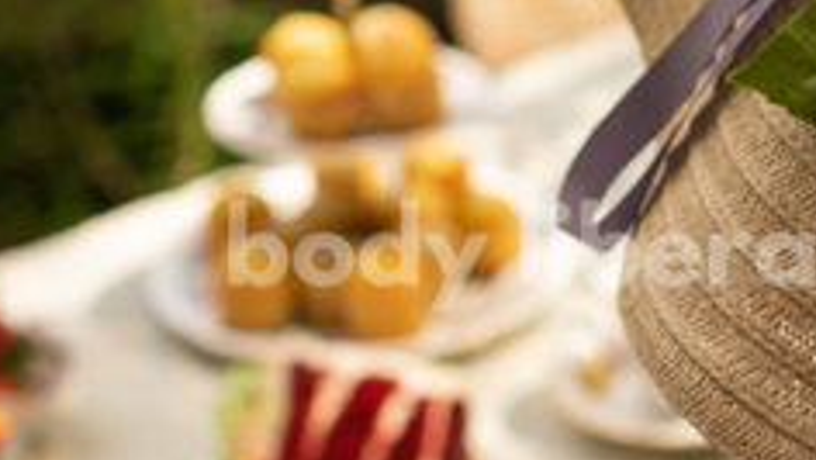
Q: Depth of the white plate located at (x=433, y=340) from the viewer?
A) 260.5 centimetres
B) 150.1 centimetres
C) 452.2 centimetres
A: B
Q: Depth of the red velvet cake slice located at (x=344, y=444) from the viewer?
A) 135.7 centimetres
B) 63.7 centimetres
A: A
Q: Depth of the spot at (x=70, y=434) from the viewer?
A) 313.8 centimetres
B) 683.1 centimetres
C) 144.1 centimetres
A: C
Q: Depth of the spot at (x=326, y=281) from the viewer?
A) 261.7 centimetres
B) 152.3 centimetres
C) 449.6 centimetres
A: B
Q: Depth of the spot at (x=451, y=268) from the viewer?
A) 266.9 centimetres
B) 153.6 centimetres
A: B
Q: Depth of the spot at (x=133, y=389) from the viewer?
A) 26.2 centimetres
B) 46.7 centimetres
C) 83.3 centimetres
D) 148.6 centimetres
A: D
